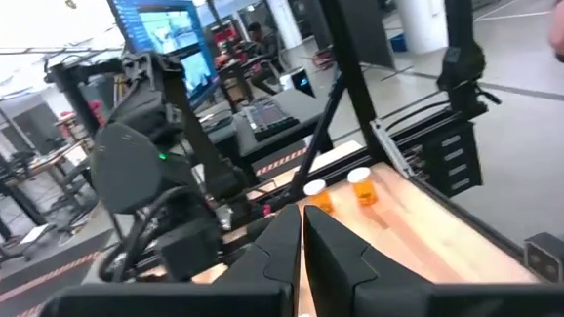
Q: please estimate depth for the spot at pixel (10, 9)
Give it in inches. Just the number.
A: 148.9
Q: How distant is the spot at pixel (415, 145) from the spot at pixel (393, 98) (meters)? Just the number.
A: 2.798
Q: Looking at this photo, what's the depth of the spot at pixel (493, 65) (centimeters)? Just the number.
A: 305.1
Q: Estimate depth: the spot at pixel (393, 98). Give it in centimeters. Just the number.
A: 336.6
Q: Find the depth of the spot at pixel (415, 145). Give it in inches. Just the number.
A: 30.4
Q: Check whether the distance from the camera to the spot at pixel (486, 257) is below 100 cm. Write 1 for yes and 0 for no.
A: 1
